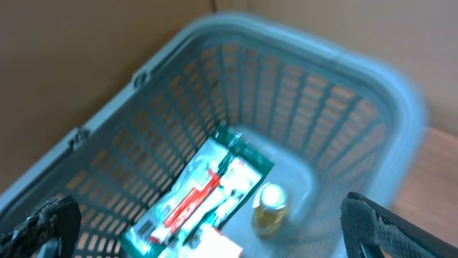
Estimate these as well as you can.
**Question:** how far do I still have to push forward to be even with the grey plastic basket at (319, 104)
**Answer:** 10.0 inches

**Question:** Check: the grey plastic basket lies to the left of the end effector? Reply YES or NO.
**Answer:** NO

